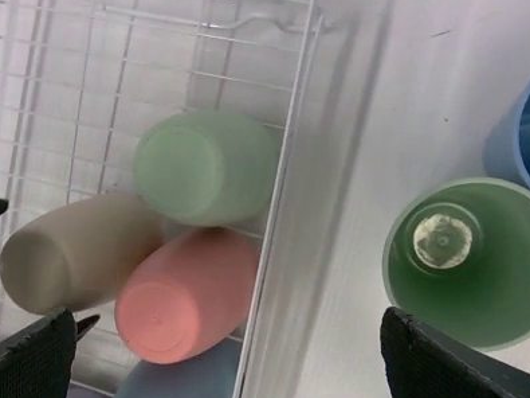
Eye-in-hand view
If a detector's box for the beige cup at 71,260 landed squarely on the green cup at 203,163, is the box displaced to the left or right of where it belongs? Return JSON.

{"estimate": "right"}

Reading the photo row by row from the bottom, which of the beige cup at 71,260 or the green cup at 203,163 would you reach first? Return JSON.

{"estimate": "the beige cup"}

If a cloth were dragged sideways across the view toward the left, which would be the final one it met, the beige cup at 71,260 or the green cup at 203,163? Return JSON.

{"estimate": "the beige cup"}

